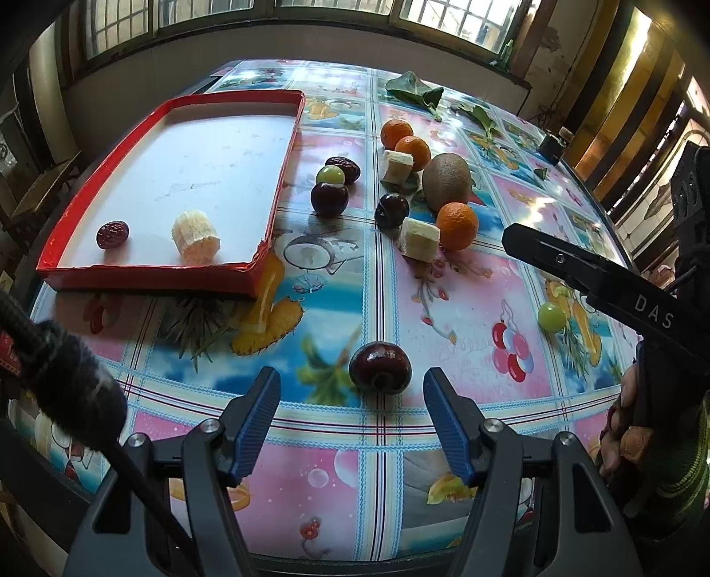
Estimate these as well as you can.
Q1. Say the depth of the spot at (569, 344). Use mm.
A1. 175 mm from the camera.

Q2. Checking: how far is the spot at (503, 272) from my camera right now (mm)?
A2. Estimated at 200 mm.

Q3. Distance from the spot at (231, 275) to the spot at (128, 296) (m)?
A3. roughly 0.088 m

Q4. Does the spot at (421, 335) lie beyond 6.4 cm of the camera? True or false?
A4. True.

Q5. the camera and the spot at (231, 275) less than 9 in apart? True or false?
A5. True.

